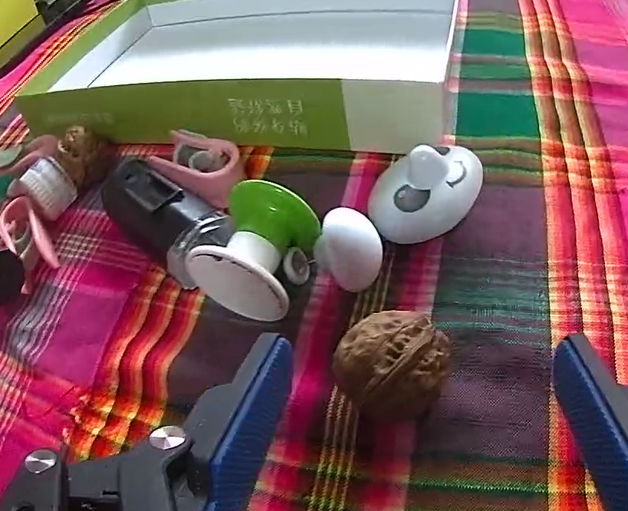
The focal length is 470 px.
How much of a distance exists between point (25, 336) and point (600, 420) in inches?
7.70

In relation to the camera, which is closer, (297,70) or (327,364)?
(327,364)

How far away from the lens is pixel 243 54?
0.880ft

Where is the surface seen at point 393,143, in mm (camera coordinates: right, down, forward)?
(31, -45, 183)

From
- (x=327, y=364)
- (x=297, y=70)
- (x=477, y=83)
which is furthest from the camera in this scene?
(x=297, y=70)

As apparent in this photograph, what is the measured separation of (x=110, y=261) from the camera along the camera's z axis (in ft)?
0.597

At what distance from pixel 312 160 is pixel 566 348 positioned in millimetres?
130

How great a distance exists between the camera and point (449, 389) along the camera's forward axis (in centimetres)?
12.5

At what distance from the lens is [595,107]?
0.187 metres

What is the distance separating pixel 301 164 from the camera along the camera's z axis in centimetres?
19.5

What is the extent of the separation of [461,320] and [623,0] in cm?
31.1

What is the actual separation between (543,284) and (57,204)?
0.205 meters

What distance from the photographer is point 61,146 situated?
0.198 m

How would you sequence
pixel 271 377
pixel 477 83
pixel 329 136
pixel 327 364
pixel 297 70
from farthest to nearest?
pixel 297 70, pixel 477 83, pixel 329 136, pixel 327 364, pixel 271 377

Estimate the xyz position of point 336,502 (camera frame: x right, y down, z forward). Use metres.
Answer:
(0.003, 0.064, 0.112)

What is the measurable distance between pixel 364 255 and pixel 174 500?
90 mm

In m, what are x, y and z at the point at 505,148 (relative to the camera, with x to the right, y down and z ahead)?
(0.078, -0.044, 0.179)

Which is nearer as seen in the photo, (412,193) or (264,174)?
(412,193)

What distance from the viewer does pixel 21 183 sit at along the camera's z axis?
0.633 ft

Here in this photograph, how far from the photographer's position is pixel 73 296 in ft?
0.571

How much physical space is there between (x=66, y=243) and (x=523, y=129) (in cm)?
21.0

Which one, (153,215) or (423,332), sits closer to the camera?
(423,332)

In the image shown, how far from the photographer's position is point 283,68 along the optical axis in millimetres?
248
